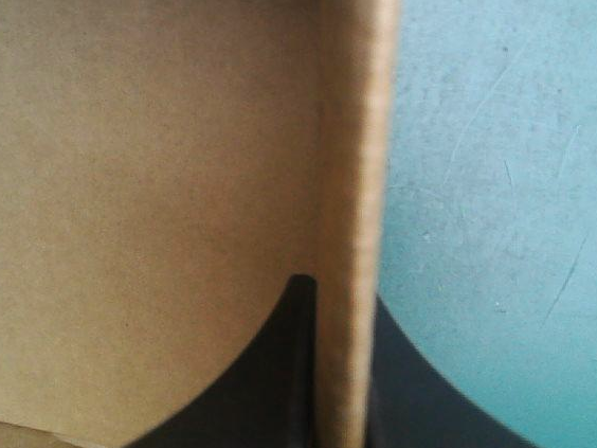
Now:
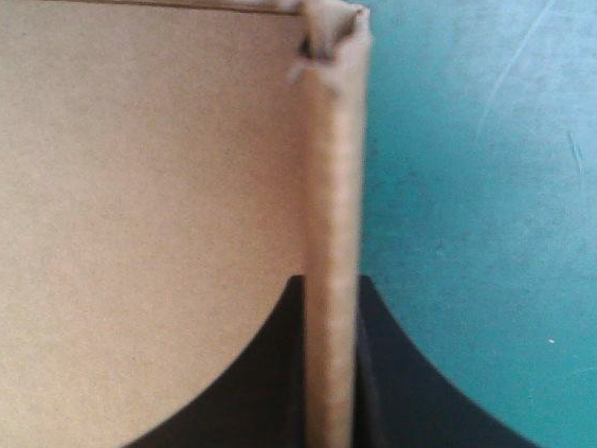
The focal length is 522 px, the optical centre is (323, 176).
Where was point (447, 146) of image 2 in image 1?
[433, 166]
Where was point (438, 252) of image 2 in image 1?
[424, 238]
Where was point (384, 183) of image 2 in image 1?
[392, 189]
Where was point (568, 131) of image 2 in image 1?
[504, 162]
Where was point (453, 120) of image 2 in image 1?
[438, 150]
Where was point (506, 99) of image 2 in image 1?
[469, 139]
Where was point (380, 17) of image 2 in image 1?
[398, 85]
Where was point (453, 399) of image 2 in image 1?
on the gripper
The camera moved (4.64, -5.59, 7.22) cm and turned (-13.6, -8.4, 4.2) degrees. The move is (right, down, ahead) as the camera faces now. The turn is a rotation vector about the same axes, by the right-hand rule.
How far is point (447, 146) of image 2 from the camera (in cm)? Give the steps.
Same point in image 1: (433, 166)
Lens distortion: small
Without the rotation = (433, 166) rotated by (13.6, 8.4, -4.2) degrees = (516, 24)
Disparity in y = 24 - 146 = -122 px
Pixels from centre = 24 - 176 = -152 px
Depth = (focal length * move down - pixels from centre * move ahead) / disparity = (522 * (-5.59) - (-152) * 7.22) / (-122) = (-2917.98 - (-1097.44)) / (-122) = -1820.54 / (-122) = 14.9 cm
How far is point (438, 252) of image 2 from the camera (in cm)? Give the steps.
Same point in image 1: (424, 238)
Lens distortion: small
Without the rotation = (424, 238) rotated by (13.6, 8.4, -4.2) degrees = (507, 103)
Disparity in y = 103 - 252 = -149 px
Pixels from centre = 103 - 176 = -73 px
Depth = (focal length * move down - pixels from centre * move ahead) / disparity = (522 * (-5.59) - (-73) * 7.22) / (-149) = (-2917.98 - (-527.06)) / (-149) = -2390.92 / (-149) = 16.0 cm
